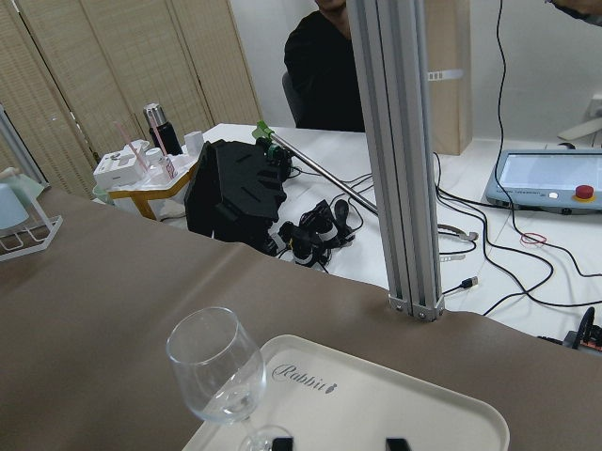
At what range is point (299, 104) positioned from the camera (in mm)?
1624

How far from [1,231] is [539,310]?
44.58 inches

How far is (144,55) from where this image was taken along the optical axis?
2.068 meters

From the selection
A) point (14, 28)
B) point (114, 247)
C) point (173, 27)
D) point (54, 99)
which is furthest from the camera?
point (173, 27)

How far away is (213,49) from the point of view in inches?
93.34

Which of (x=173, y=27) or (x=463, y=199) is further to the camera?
(x=173, y=27)

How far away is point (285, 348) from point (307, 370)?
0.050 metres

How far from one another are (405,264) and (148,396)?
1.251ft

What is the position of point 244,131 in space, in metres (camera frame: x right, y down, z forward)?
(-0.215, -0.345, 1.609)

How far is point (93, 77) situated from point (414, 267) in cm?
180.3

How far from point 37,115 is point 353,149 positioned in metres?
1.203

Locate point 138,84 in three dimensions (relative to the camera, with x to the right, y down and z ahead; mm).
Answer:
(-779, -669, 2072)

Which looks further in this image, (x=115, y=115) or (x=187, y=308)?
(x=115, y=115)

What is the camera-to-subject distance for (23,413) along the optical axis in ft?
1.980

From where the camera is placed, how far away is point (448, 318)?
566 mm

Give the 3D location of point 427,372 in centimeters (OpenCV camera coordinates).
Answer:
(14.7, 17.4, 51.0)

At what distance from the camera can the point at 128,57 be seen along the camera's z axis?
2.011 metres

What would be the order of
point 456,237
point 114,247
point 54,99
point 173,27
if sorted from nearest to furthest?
point 456,237, point 114,247, point 54,99, point 173,27

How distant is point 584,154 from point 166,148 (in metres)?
1.079

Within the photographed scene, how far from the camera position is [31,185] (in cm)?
102.0

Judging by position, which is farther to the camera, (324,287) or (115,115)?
(115,115)

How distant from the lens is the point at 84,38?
1812mm

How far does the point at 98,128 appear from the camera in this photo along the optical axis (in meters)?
1.851
